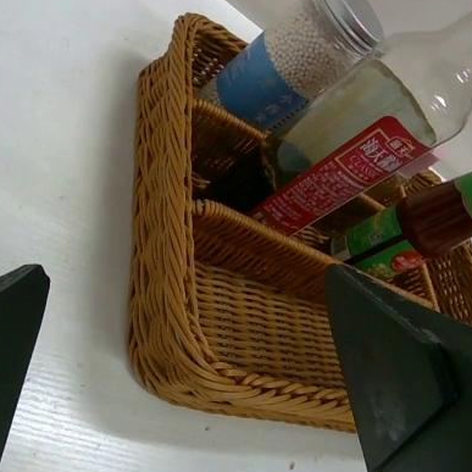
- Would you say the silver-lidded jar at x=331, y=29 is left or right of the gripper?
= right
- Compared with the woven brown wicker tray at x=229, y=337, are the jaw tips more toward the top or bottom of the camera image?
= Top.
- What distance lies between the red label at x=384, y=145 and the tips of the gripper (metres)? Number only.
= 0.154
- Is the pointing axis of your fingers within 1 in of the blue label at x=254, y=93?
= No.
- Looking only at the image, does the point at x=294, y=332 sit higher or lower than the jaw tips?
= Lower.
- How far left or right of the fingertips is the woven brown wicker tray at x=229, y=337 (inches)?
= right 1.0
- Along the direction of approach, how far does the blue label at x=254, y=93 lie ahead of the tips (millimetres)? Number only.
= 203
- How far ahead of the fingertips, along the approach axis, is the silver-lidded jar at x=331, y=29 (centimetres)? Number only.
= 20.0
